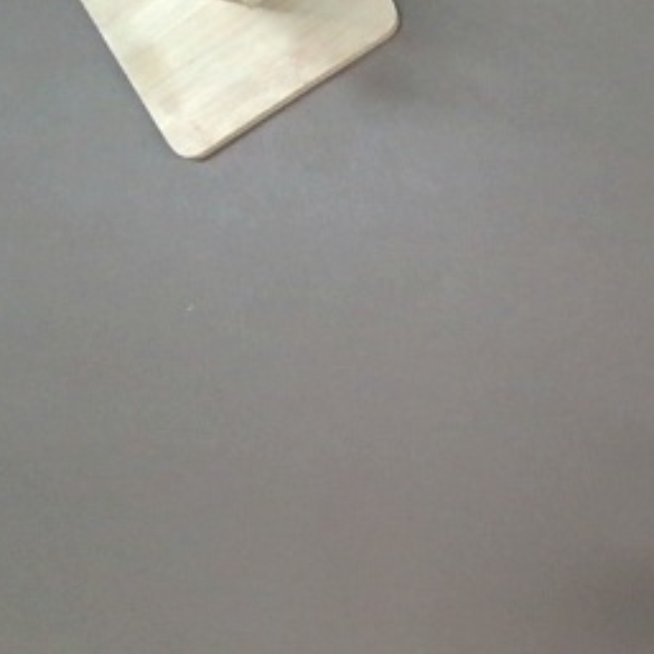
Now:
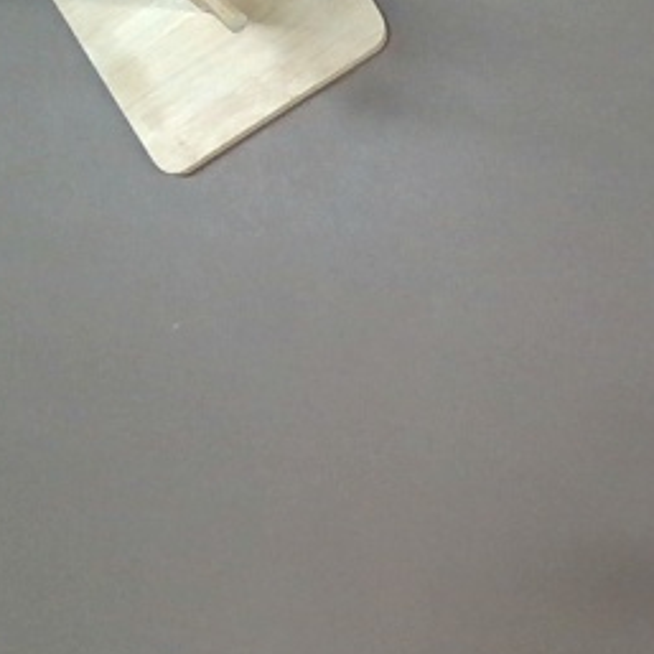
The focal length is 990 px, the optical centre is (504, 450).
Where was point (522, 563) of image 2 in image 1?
[531, 543]
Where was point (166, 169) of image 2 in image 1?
[182, 153]
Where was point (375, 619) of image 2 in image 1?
[385, 599]
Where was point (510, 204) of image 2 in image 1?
[519, 187]
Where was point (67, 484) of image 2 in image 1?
[82, 465]
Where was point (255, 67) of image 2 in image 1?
[270, 53]
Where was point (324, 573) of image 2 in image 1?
[335, 553]
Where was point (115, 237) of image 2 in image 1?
[132, 221]
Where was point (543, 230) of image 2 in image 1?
[552, 212]
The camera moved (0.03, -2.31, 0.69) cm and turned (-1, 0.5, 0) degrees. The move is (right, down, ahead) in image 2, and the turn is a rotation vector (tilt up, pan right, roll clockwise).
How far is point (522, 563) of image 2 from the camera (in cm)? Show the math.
In image 1: (531, 543)
Lens distortion: small
Without the rotation = (531, 543) rotated by (1, -0.5, 0) degrees = (522, 526)
Parallax in y = 526 - 563 = -37 px
Pixels from centre = 526 - 450 = 76 px
Depth = (focal length * move down - pixels from centre * move ahead) / parallax = (990 * (-2.31) - 76 * 0.69) / (-37) = (-2286.9 - 52.44) / (-37) = -2339.34 / (-37) = 63.2 cm
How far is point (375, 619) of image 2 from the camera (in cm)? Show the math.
In image 1: (385, 599)
Lens distortion: small
Without the rotation = (385, 599) rotated by (1, -0.5, 0) degrees = (377, 582)
Parallax in y = 582 - 619 = -37 px
Pixels from centre = 582 - 450 = 132 px
Depth = (focal length * move down - pixels from centre * move ahead) / parallax = (990 * (-2.31) - 132 * 0.69) / (-37) = (-2286.9 - 91.08) / (-37) = -2377.98 / (-37) = 64.3 cm
